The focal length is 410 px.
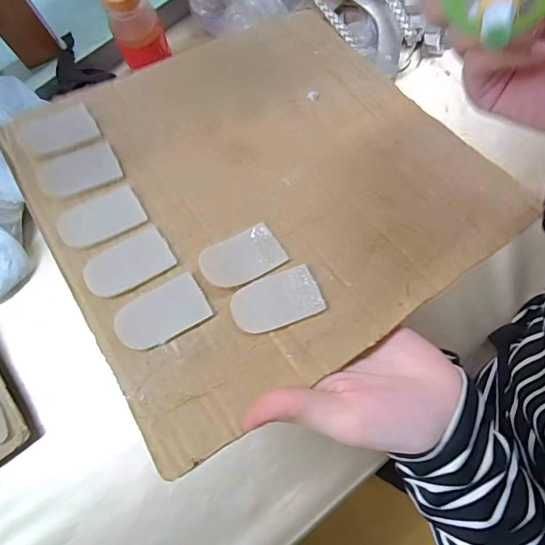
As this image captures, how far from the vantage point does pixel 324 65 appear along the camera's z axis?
33.5 centimetres

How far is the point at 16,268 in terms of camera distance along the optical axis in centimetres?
41.6

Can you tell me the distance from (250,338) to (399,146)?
0.180 metres

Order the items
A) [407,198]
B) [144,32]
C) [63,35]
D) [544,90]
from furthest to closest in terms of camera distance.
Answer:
[63,35] > [144,32] > [407,198] > [544,90]

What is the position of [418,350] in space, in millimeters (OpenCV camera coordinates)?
(84, 45, 237)

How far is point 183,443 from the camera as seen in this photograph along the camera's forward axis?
0.205 meters

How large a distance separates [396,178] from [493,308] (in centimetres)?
21.0

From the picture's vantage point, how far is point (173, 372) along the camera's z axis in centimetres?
22.5

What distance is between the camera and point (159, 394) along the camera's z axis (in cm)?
21.9

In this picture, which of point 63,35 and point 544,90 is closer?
point 544,90

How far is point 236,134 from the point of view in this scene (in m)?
0.297

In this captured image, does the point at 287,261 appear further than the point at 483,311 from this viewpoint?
No

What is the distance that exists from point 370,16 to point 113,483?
54.7 cm

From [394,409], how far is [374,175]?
16.0cm

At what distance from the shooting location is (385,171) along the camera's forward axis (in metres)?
0.290

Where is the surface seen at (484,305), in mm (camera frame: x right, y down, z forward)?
(215, 34, 414)

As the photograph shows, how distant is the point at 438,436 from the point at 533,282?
0.268m

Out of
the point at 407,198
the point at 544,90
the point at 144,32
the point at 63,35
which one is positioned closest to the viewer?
the point at 544,90

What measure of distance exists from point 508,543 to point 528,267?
0.853 ft

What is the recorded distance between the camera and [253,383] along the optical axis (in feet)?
0.728

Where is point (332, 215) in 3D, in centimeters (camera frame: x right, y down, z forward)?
(4.0, -3.8, 27.3)

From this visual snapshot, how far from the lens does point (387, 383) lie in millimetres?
220

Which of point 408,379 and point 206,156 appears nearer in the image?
point 408,379
